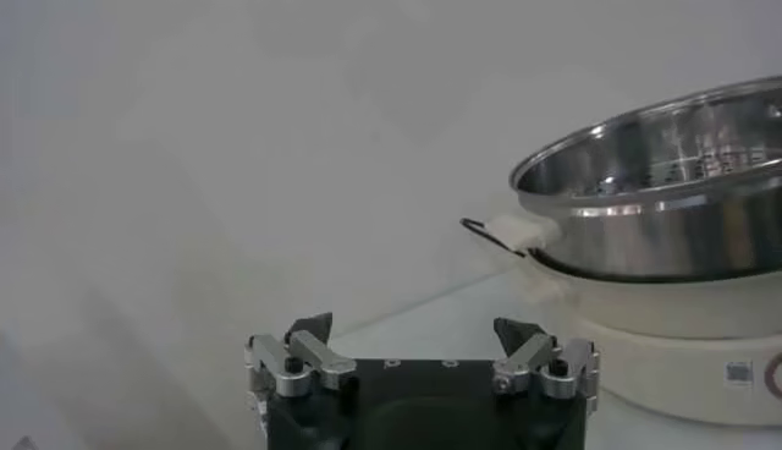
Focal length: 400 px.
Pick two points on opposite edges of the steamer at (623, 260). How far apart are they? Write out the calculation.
True size ~ 31.5 cm
Endpoints: (623, 114), (623, 399)
Size in the image = 399 - 114 = 285 px
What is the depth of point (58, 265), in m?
0.59
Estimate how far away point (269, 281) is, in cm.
63.8
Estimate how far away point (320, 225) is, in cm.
63.1
